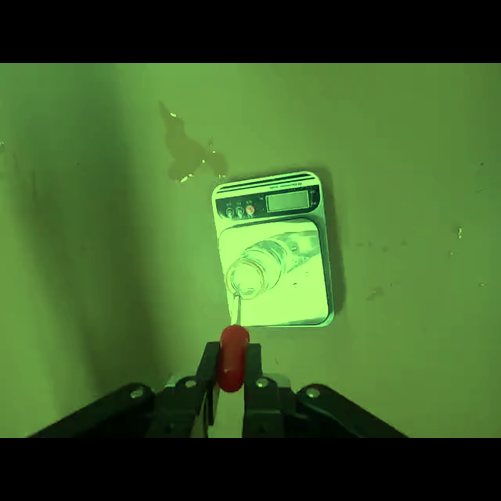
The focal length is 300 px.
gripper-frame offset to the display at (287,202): right by 53 mm / up by 90 mm / forward by 242 mm
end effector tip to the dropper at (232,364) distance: 21 mm
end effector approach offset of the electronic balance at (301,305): 238 mm
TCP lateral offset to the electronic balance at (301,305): right by 73 mm
